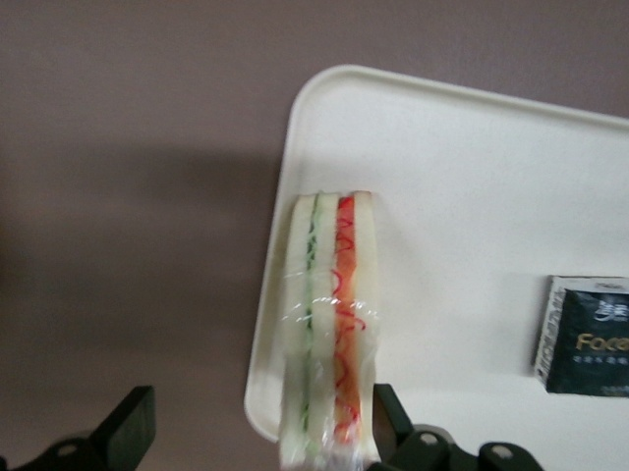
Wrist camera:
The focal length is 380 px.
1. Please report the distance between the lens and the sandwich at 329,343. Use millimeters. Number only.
178
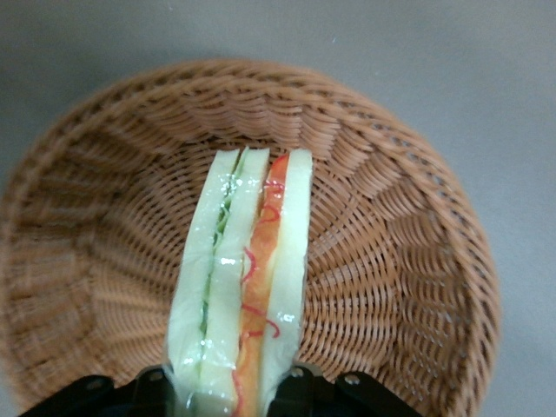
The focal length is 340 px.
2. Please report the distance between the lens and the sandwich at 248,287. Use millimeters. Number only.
132
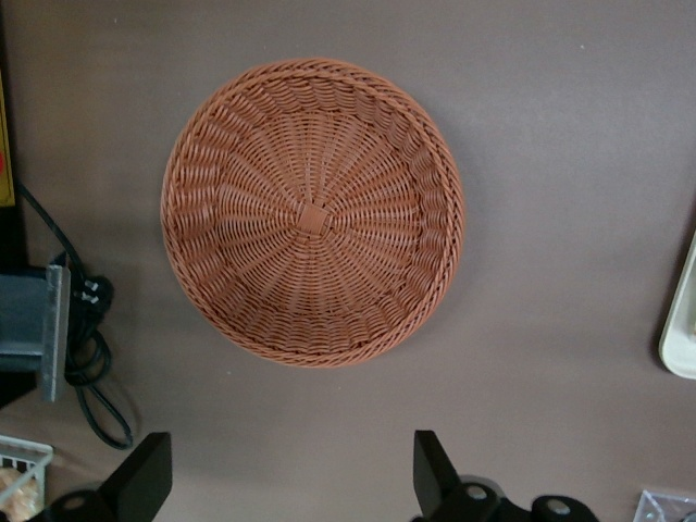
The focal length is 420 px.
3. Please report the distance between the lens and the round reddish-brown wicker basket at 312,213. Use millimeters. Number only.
440
